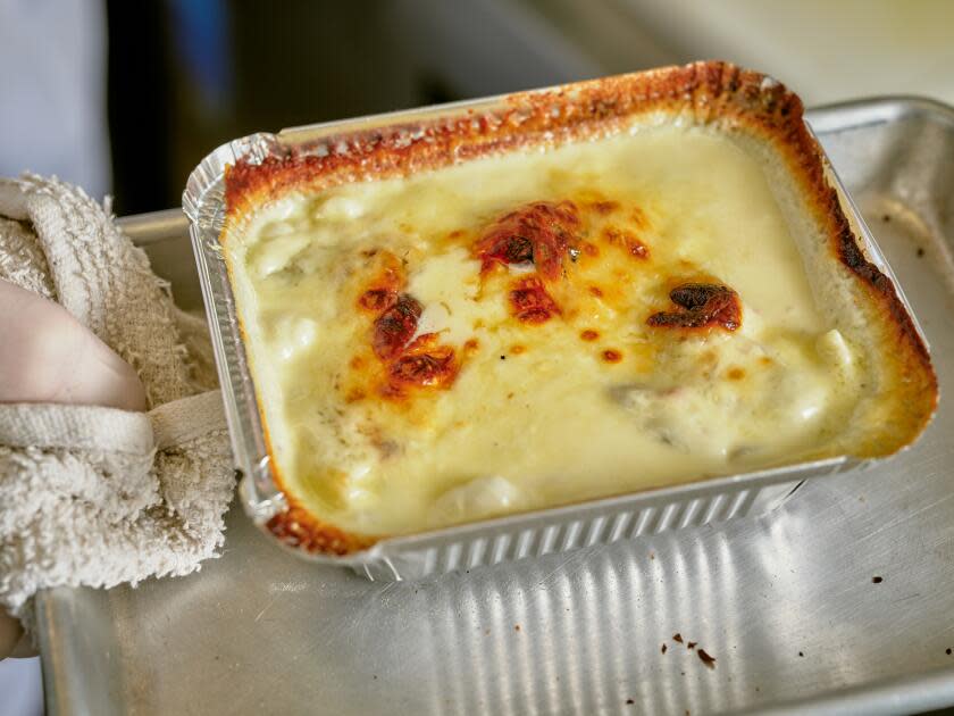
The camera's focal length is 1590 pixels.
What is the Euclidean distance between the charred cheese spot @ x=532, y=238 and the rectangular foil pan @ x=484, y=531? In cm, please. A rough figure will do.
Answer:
About 10 centimetres apart.
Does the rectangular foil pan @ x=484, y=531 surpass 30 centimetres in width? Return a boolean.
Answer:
False
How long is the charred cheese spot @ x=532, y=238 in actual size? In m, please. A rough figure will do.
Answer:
0.03 metres, roughly.
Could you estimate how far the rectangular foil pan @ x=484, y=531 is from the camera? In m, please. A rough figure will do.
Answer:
Its depth is about 0.40 metres.
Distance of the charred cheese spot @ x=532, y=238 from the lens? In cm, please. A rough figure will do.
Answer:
About 46 centimetres from the camera.
